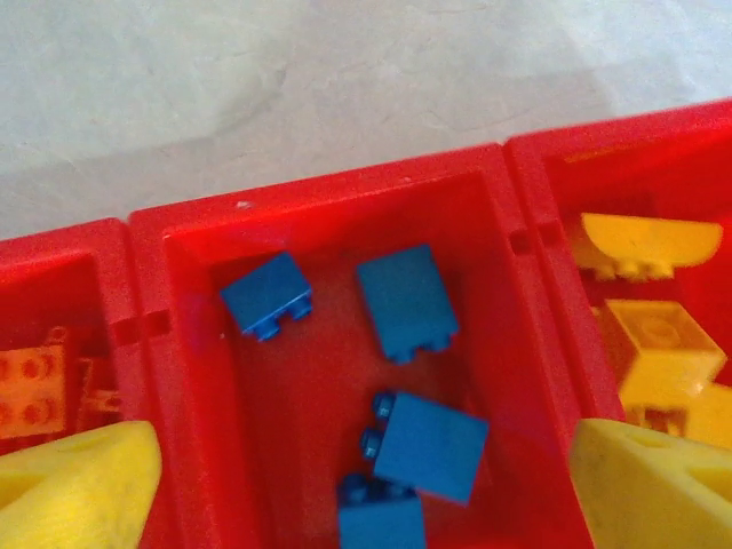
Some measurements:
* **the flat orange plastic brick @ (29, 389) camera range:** 0.162 metres
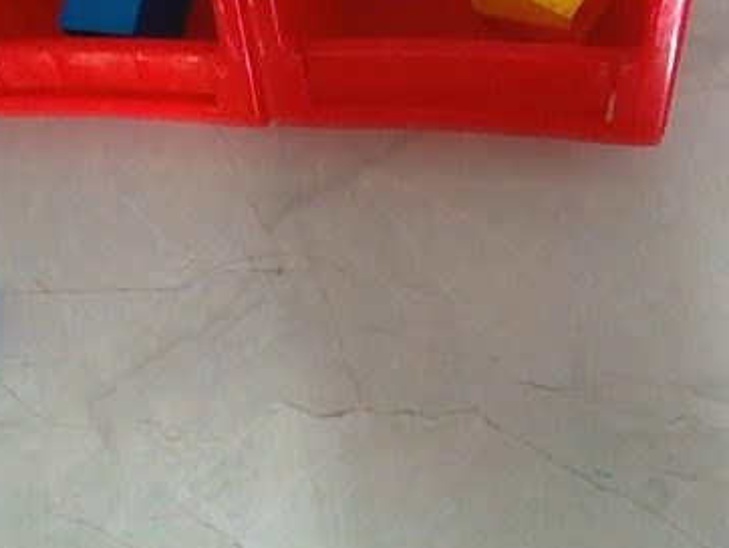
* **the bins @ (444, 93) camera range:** 0.236 metres
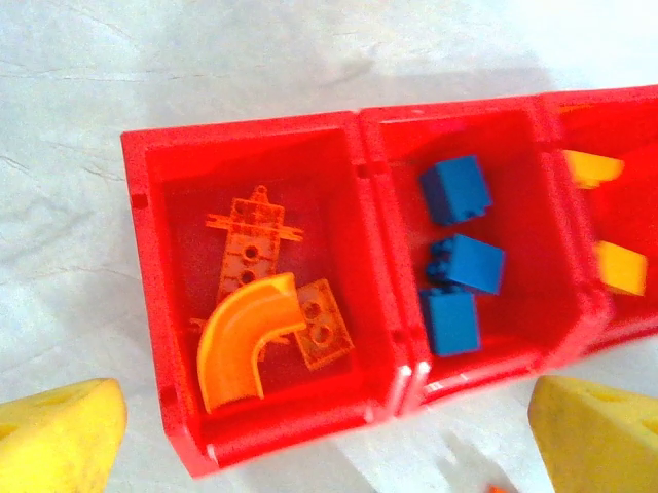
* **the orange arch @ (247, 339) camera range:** 0.227 metres
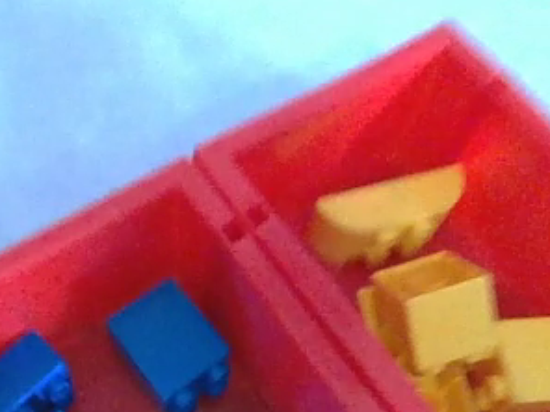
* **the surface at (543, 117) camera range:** 0.286 metres
